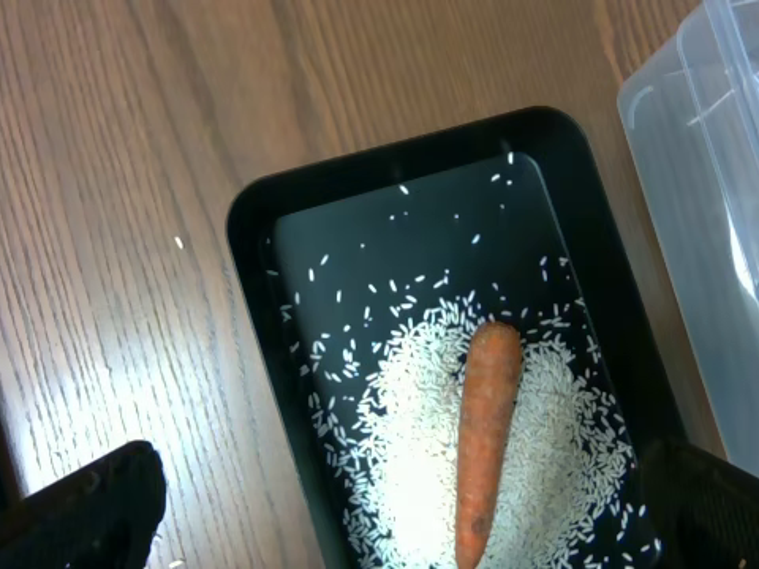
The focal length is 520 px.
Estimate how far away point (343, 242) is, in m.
0.28
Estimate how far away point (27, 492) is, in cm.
25.1
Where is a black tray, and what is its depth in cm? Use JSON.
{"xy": [329, 206], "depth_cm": 28.1}
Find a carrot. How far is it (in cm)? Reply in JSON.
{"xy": [495, 348], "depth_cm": 26.0}
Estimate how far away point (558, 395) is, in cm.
28.7
